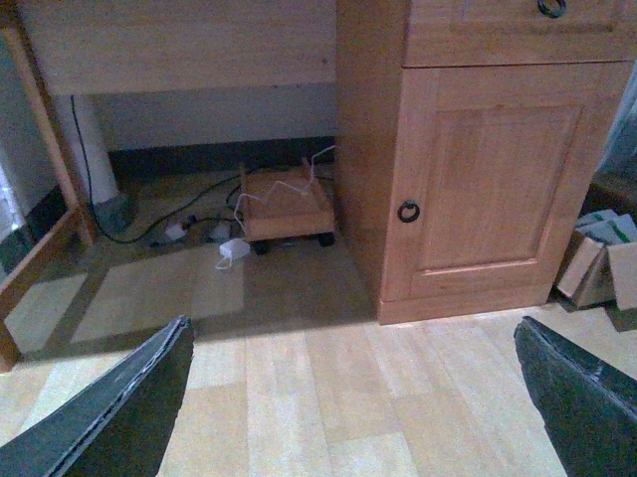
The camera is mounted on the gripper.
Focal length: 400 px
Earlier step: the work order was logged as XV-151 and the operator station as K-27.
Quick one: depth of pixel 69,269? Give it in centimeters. 111.2 centimetres
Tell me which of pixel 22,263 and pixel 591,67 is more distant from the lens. pixel 22,263
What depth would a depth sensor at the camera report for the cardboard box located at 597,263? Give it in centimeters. 83.7 centimetres
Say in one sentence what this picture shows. The picture shows the underside of a wooden desk with a closed cabinet on the right, standing on a pale wood floor, with cables and a small wooden wheeled stand beneath it.
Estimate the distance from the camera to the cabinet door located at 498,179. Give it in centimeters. 75.7 centimetres
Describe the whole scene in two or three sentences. A wooden desk with a paneled cabinet and dark ring pulls stands on a light wood-look floor. In the shaded space beneath it are loose black and white cables and a low wooden stand on dark casters. Two dark gripper fingers reach in from the lower corners, and an open box-like container sits at the right edge.
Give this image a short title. Under a wooden desk
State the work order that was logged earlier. XV-151
